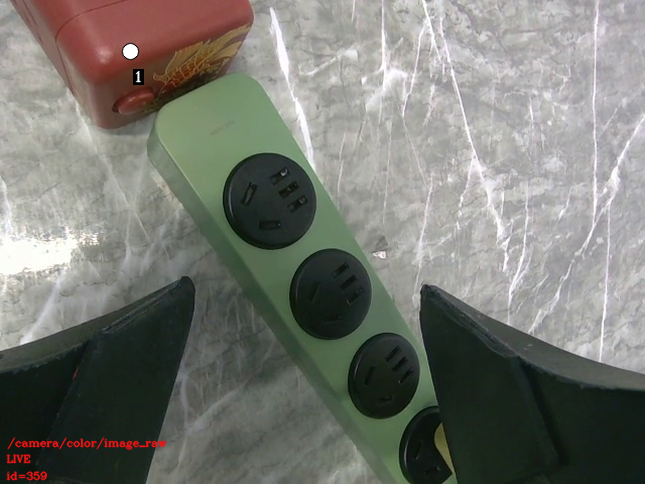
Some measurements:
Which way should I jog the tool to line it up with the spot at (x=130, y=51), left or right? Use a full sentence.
In this image, the spot at (x=130, y=51) sits on the gripper's left.
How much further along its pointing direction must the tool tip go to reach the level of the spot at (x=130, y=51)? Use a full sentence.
The axial distance from the jaws to the spot at (x=130, y=51) is 3 cm.
